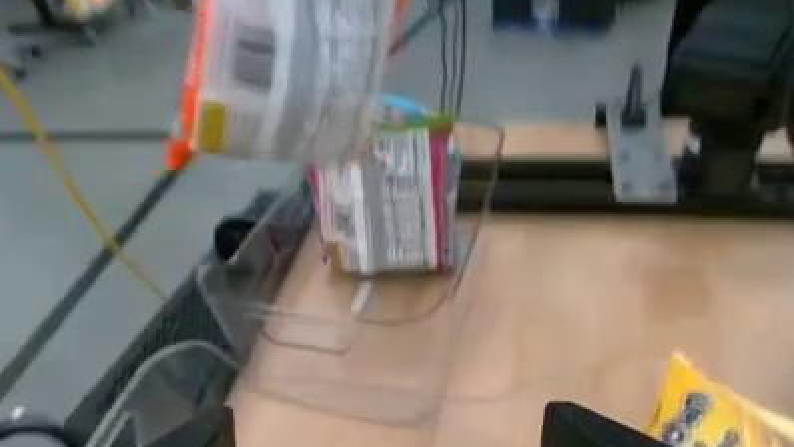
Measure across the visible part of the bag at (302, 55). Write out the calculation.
Actual size ≈ 9.4 cm
Opposite edges: (190, 55), (384, 55)
Apparent size = 384 − 190 = 194 px
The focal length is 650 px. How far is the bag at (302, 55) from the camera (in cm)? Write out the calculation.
Distance = focal length × actual size ÷ apparent size = 650 × 9.4 ÷ 194 = 31.5 cm
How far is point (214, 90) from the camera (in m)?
0.311
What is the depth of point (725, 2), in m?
0.482
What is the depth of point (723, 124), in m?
0.514
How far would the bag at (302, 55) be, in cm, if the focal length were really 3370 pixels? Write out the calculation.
Distance = focal length × actual size ÷ apparent size = 3370 × 9.4 ÷ 194 = 163.3 cm
